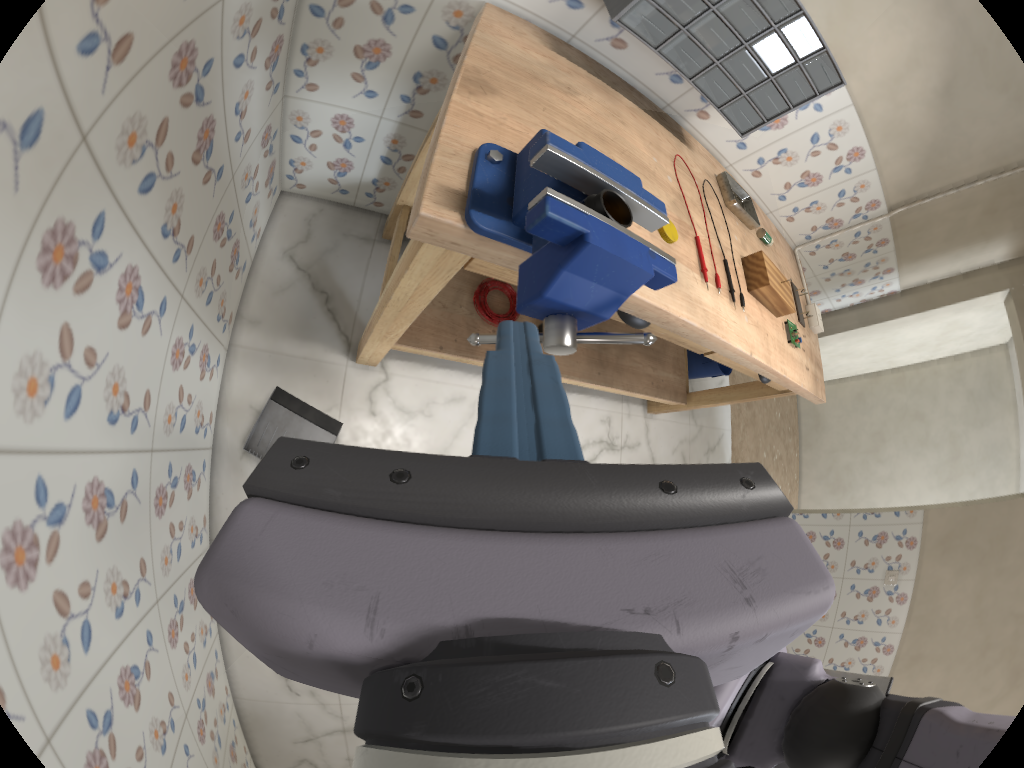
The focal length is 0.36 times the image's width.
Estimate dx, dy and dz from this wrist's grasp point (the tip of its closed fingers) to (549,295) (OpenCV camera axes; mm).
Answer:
(27, -44, 67)

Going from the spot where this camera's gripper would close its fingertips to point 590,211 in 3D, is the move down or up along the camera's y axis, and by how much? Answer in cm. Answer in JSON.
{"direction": "up", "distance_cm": 10.0}

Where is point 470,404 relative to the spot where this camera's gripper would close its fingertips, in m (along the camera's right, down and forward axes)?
(-0.147, 0.096, 1.060)

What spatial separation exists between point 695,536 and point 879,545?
2241 millimetres

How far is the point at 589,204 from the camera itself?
264 millimetres

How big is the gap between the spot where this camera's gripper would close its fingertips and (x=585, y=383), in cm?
106.2

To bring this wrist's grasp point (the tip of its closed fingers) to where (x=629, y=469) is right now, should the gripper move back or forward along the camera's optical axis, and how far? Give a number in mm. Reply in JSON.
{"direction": "back", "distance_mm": 127}

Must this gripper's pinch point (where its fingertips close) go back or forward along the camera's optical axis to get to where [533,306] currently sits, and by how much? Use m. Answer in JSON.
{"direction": "forward", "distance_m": 0.086}

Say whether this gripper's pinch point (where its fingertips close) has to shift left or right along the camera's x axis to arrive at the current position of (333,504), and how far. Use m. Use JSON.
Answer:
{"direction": "left", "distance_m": 0.037}

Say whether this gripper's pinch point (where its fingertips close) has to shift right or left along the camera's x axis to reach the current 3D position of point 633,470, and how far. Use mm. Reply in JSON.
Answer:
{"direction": "right", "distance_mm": 26}

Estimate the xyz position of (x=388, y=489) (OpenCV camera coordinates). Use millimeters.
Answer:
(-25, 21, 68)

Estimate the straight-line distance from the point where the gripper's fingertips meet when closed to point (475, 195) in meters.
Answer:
0.204

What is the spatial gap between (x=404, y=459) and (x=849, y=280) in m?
2.075

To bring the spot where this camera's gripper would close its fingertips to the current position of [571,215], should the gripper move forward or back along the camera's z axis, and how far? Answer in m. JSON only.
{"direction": "forward", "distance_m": 0.021}

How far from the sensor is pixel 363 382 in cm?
108.8

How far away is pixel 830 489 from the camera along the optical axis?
2.678 meters

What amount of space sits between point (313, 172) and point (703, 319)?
120.6cm

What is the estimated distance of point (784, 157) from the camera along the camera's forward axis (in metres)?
0.704

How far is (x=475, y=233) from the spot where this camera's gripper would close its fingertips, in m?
0.187

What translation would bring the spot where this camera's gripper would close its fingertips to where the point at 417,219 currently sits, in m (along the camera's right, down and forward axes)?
(-0.093, -0.134, 0.112)
